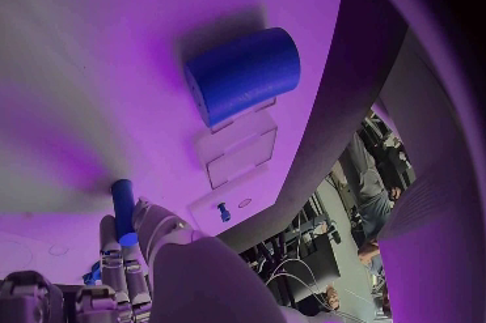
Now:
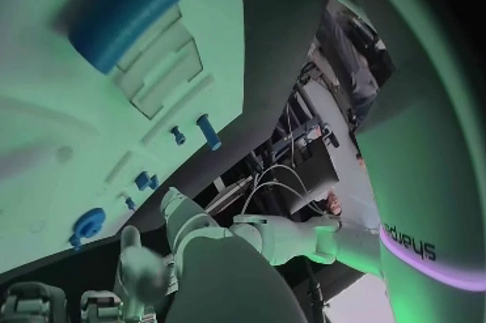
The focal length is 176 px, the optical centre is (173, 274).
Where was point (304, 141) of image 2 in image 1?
[310, 236]
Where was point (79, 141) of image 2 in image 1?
[137, 182]
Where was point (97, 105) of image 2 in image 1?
[170, 153]
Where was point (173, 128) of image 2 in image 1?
[220, 204]
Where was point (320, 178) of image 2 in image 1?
[323, 272]
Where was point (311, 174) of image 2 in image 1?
[316, 268]
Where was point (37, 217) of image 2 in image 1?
[62, 241]
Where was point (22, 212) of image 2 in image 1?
[50, 228]
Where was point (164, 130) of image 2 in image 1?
[213, 203]
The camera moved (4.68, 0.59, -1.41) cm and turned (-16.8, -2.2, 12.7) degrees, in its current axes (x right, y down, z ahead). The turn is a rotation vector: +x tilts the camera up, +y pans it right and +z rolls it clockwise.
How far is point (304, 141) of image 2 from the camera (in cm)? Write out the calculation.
In image 1: (310, 236)
Lens distortion: too large to triangulate
Depth by eye ≈ 99.9 cm
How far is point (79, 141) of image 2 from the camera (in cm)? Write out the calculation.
In image 1: (137, 182)
Lens distortion: too large to triangulate
Depth by eye ≈ 13.8 cm
